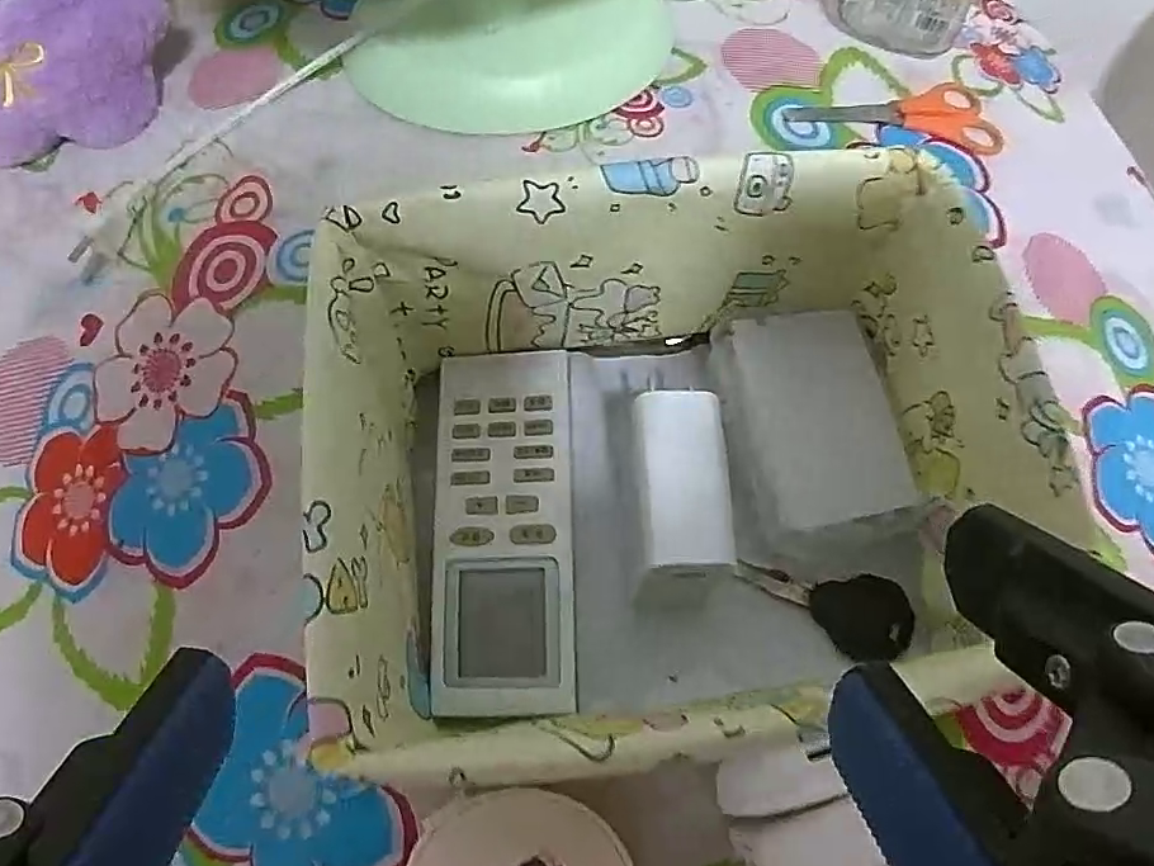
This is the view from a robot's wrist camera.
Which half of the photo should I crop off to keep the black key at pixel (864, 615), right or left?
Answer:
left
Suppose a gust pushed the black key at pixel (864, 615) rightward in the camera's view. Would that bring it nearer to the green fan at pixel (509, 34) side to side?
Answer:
no
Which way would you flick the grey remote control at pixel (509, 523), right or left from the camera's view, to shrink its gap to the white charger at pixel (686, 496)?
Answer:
right
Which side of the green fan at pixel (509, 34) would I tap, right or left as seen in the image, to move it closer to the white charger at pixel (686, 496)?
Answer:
left
